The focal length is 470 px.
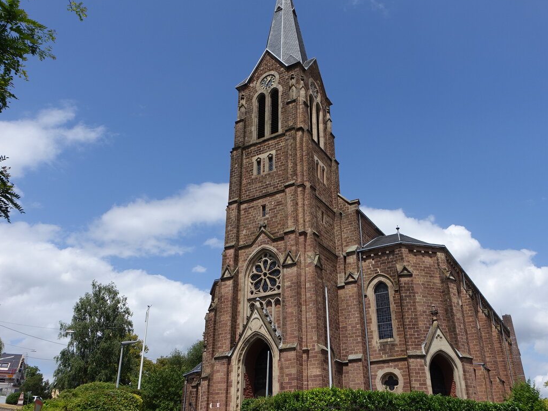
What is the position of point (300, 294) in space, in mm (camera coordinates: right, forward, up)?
(1528, 27239, -5118)

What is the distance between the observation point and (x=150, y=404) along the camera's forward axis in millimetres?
43936

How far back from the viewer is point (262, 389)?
27.6 metres

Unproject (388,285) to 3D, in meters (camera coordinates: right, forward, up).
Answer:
(7.22, 29.60, -5.02)

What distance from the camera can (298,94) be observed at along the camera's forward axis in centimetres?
3486

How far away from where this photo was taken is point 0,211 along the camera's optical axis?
6.08 m

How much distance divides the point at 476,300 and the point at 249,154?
20.6m

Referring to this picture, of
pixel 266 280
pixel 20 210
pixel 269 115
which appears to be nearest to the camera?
pixel 20 210

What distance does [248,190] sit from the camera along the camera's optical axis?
3355 cm

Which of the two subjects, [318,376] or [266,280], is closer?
[318,376]

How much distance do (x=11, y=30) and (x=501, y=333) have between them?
145ft

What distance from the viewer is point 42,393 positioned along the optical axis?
206ft

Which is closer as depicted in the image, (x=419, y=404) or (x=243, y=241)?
(x=419, y=404)

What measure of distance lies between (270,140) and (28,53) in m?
28.7

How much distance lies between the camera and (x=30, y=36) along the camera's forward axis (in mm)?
5968

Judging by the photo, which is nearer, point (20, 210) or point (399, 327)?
point (20, 210)

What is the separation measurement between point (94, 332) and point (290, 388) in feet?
93.2

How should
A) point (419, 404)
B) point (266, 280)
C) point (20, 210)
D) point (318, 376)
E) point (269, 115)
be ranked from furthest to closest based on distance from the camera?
point (269, 115) > point (266, 280) > point (318, 376) > point (419, 404) > point (20, 210)

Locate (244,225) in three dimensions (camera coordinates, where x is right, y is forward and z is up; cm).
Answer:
(-197, 3230, -133)

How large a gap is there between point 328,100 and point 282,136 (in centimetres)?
888

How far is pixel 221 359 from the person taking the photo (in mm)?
27630

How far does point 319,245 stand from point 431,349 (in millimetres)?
8800

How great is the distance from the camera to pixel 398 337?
91.4 ft
